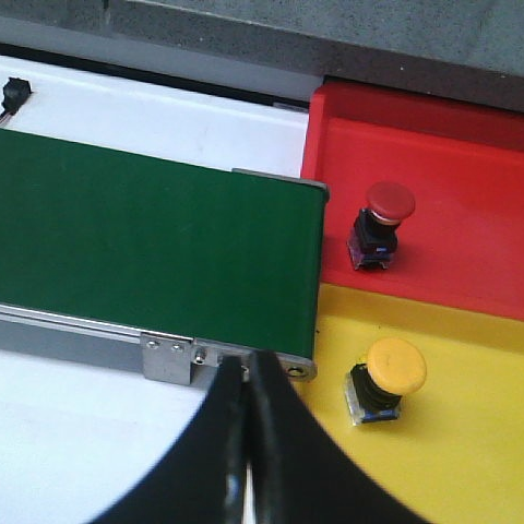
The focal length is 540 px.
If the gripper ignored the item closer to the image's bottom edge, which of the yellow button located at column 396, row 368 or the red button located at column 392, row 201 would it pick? the red button
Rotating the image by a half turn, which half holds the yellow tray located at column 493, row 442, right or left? left
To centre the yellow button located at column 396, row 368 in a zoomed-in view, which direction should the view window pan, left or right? right
